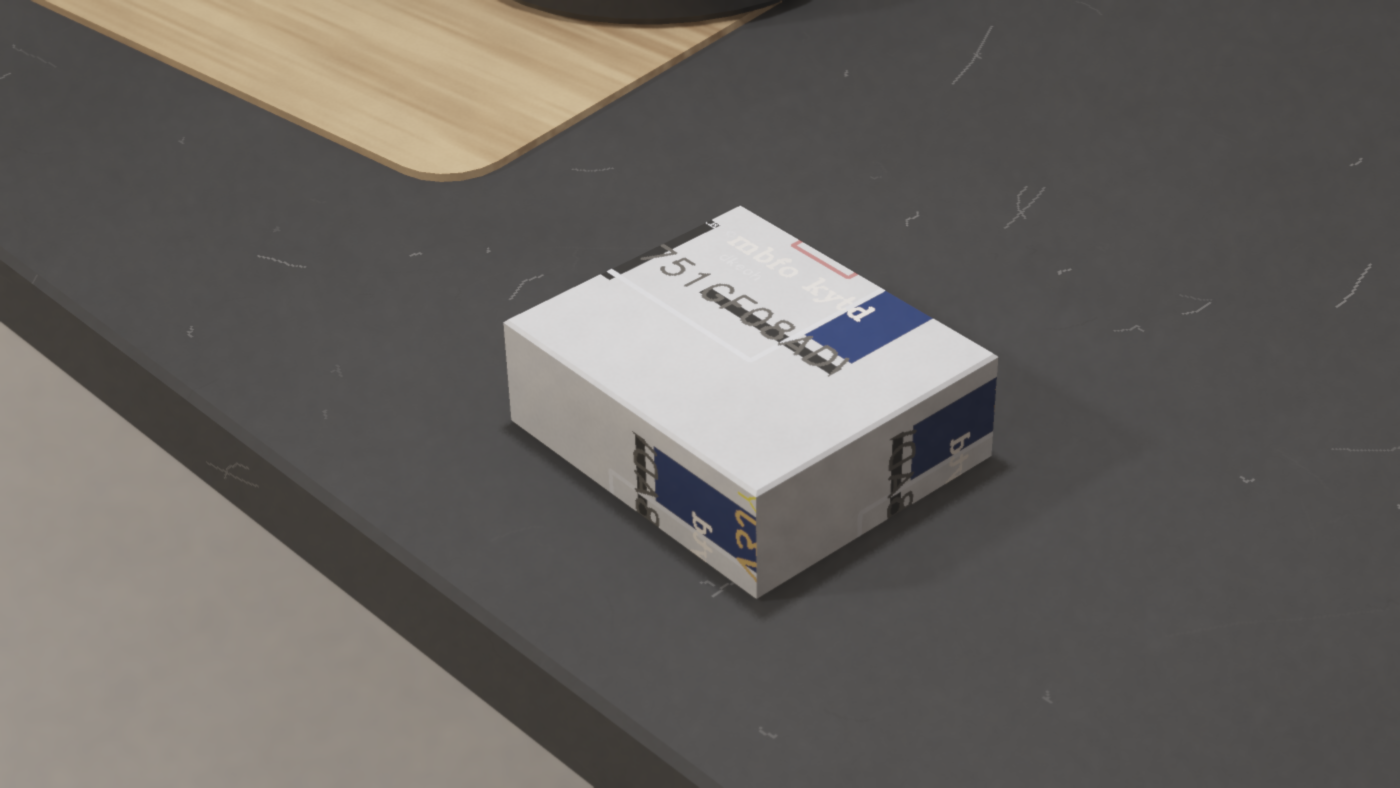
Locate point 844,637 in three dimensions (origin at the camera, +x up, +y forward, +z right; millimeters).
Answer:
(-49, 484, 29)

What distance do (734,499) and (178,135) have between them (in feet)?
0.790

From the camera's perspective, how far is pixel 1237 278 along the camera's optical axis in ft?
1.920

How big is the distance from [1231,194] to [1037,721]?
0.667ft

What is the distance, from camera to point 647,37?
2.245 ft

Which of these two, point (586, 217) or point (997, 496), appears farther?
point (586, 217)

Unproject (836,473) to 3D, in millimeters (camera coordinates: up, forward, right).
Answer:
(-16, 492, 28)

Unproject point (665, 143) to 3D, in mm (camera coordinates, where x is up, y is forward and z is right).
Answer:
(67, 642, -9)

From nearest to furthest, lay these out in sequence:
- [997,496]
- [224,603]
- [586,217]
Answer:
[997,496]
[586,217]
[224,603]

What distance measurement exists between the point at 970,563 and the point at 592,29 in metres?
0.249

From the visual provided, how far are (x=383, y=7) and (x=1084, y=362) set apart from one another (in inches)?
10.04

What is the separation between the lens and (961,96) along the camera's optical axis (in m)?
0.659

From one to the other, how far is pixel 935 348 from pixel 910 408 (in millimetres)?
21

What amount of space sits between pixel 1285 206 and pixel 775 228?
144mm

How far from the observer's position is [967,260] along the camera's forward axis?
1.948ft

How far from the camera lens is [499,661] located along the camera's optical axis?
494 millimetres

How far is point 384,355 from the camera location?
1.856 ft

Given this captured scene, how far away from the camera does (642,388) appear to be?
0.505 meters

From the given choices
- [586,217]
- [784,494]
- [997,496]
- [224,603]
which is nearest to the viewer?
[784,494]

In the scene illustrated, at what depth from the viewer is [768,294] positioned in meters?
0.533

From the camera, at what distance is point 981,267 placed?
1.939ft

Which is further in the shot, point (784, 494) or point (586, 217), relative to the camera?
point (586, 217)
